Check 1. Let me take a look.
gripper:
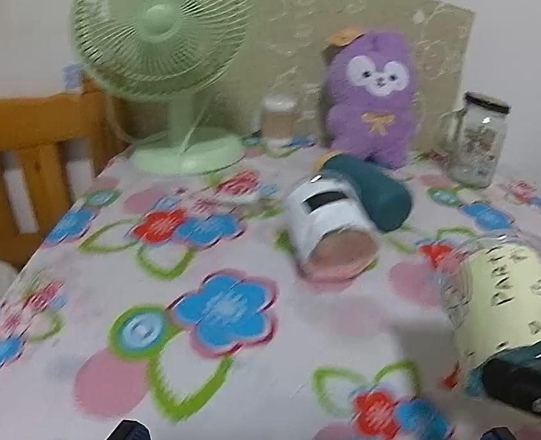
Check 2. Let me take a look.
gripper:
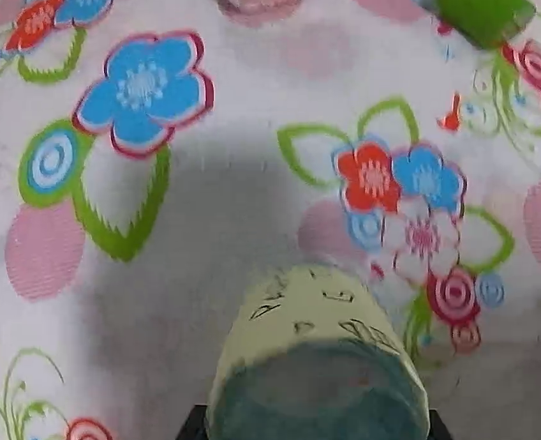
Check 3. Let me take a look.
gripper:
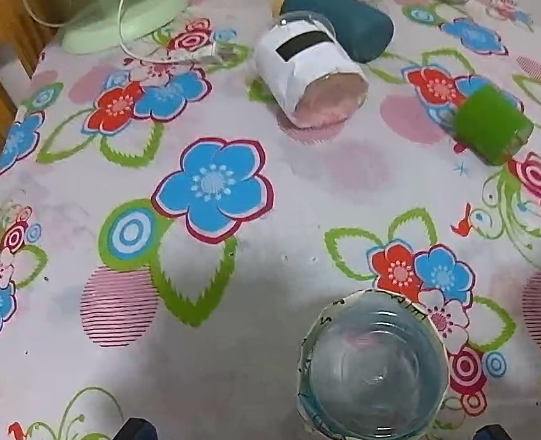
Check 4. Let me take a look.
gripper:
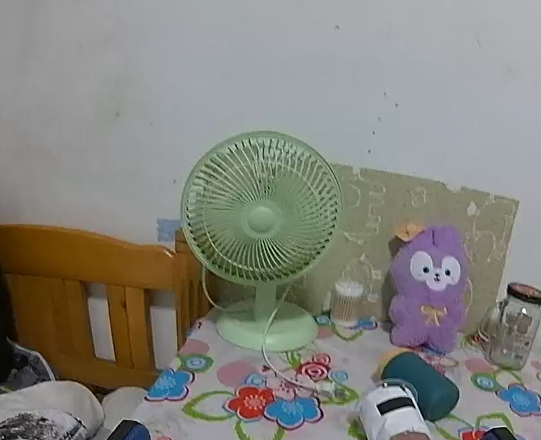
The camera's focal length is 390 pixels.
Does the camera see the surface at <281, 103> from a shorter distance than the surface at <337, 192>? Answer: no
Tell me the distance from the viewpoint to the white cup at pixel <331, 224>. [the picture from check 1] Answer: 297 mm
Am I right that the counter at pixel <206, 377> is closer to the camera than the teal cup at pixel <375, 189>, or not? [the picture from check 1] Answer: yes
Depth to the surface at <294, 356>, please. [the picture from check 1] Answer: 256 mm
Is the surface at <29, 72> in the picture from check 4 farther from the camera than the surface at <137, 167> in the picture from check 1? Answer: yes
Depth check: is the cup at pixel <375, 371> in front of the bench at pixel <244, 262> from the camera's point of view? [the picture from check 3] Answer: yes
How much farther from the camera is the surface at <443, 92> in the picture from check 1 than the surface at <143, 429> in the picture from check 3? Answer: 522 mm
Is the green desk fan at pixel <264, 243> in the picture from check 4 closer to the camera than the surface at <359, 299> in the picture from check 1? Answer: no
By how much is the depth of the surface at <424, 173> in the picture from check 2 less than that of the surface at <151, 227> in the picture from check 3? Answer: 70 mm
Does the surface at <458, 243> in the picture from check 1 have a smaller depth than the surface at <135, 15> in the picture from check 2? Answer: no
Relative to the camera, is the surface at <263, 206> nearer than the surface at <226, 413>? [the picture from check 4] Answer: no
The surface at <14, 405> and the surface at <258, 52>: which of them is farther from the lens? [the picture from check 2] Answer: the surface at <258, 52>
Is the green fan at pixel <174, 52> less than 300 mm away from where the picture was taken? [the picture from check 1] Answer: no
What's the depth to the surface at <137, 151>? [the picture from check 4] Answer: 740 mm
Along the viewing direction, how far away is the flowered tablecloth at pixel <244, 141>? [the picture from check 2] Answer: 200 mm
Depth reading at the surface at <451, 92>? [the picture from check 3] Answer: 330 mm
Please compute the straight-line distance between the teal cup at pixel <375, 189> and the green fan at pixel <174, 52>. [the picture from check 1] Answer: 270 mm
